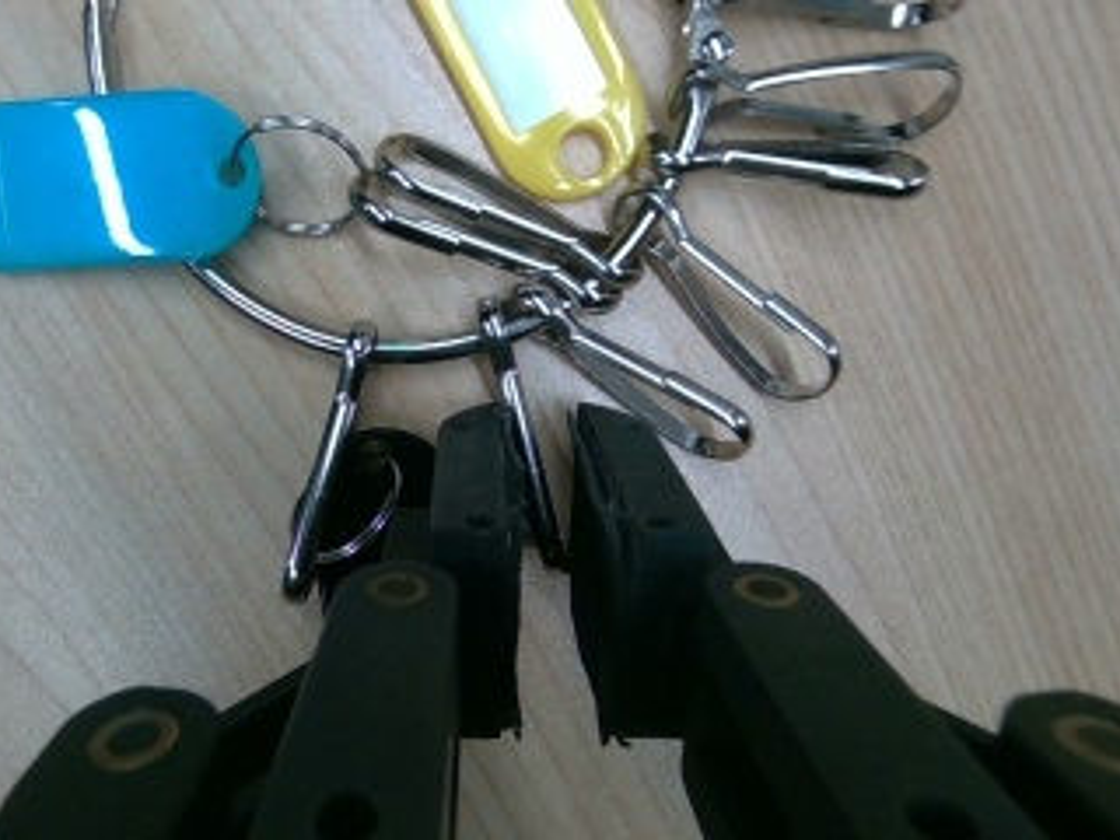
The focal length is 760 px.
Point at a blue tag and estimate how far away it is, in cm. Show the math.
Pixel: (89, 180)
Edges: (82, 98), (92, 262)
Apparent span = √((92 - 82)² + (262 - 98)²) = 164 px
True span ≈ 2.0 cm
Distance from the camera = focal length · true span / apparent span = 760 · 2.0 / 164 = 9.3 cm
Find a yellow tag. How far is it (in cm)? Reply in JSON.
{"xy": [530, 78], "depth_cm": 10.3}
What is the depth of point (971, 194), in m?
0.11
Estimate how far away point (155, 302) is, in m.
0.11
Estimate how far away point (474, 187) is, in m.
0.10
